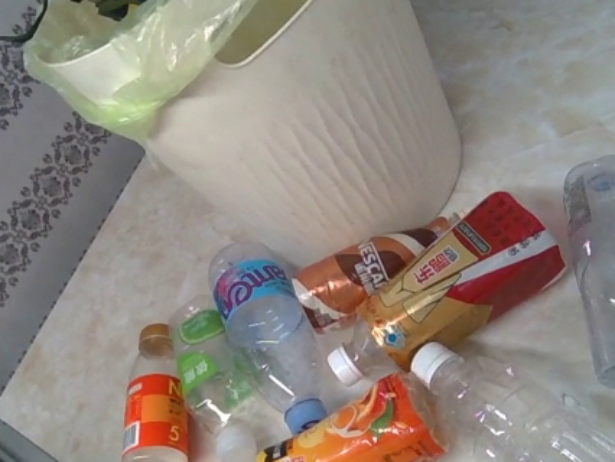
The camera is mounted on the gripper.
range to the point at (x=277, y=289):
0.491 m
farther from camera (the point at (x=74, y=442) vs the point at (x=569, y=198)):
The point at (x=74, y=442)
the bin at (x=350, y=129) camera depth:
0.414 m
range to the point at (x=328, y=44):
0.366 m
the point at (x=256, y=74) distance to camera:
0.349 m
the point at (x=110, y=383) depth (from camera):
0.621 m
true distance the point at (x=569, y=198) to the bin at (x=350, y=129):
0.160 m
the point at (x=508, y=212) depth:
0.405 m
